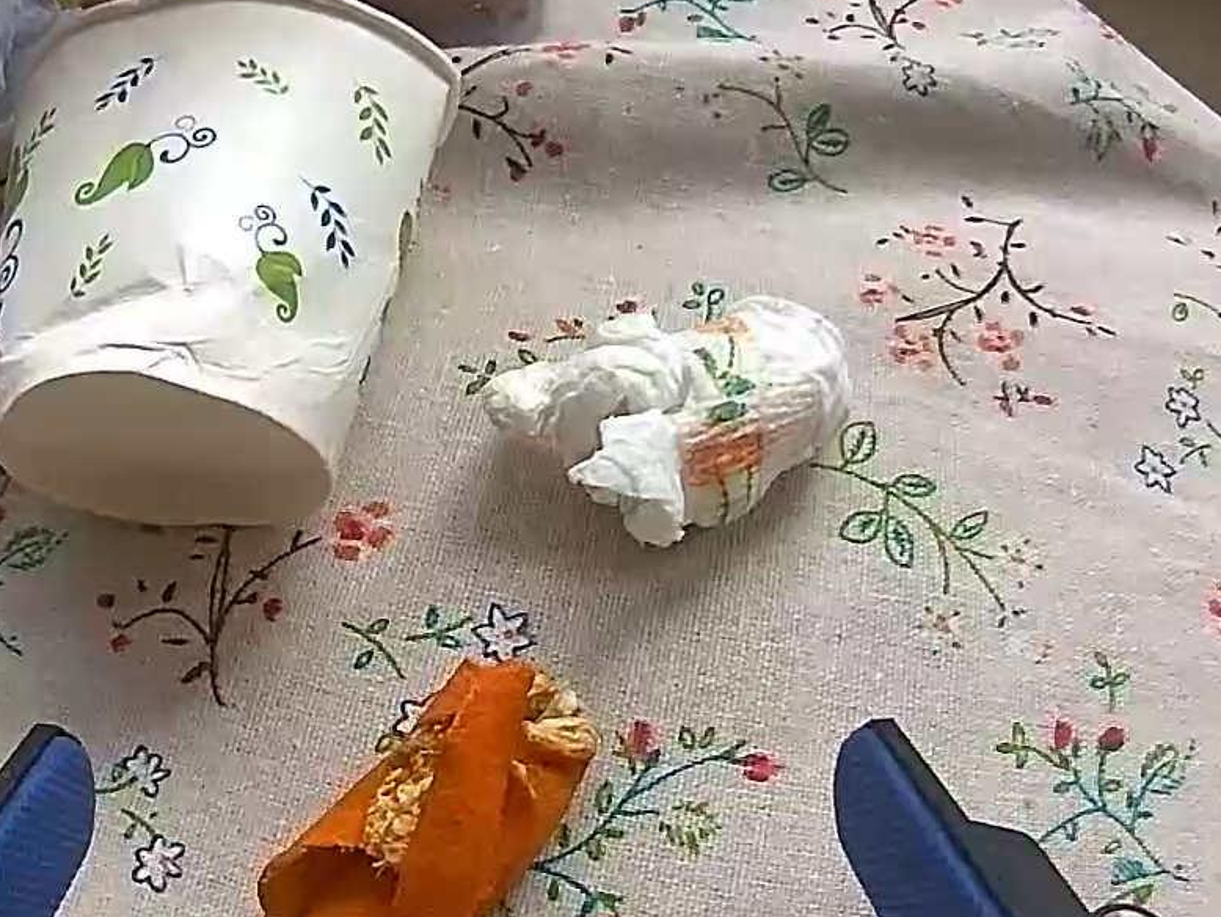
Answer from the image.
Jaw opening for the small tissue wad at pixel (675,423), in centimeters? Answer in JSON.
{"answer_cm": 3.5}
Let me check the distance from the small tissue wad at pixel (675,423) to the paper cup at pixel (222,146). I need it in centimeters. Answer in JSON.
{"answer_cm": 7.7}
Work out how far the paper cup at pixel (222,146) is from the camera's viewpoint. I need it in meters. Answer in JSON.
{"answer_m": 0.132}
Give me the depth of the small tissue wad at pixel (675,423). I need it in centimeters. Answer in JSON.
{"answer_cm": 13.5}
